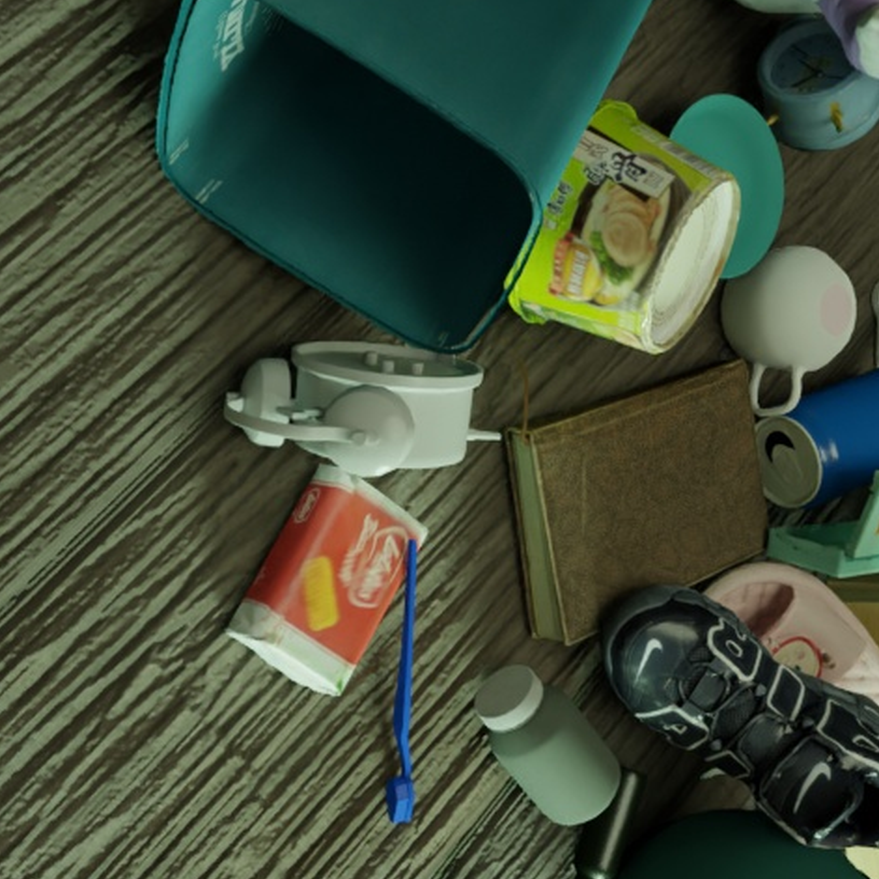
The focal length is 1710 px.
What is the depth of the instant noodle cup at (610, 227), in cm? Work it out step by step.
Endpoints: (633, 108), (526, 320)
Actual size ≈ 14.5 cm
Size in pixels = √((633 - 526)² + (320 - 108)²) = 237 px
Distance = focal length × actual size / size in pixels = 1710 × 14.5 / 237 = 104.6 cm
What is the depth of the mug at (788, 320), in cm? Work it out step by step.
Endpoints: (782, 246), (782, 413)
Actual size ≈ 11.9 cm
Size in pixels = 413 - 246 = 167 px
Distance = focal length × actual size / size in pixels = 1710 × 11.9 / 167 = 121.9 cm
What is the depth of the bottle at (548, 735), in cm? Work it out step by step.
Endpoints: (488, 675), (605, 811)
Actual size ≈ 11.5 cm
Size in pixels = √((605 - 488)² + (811 - 675)²) = 179 px
Distance = focal length × actual size / size in pixels = 1710 × 11.5 / 179 = 109.9 cm
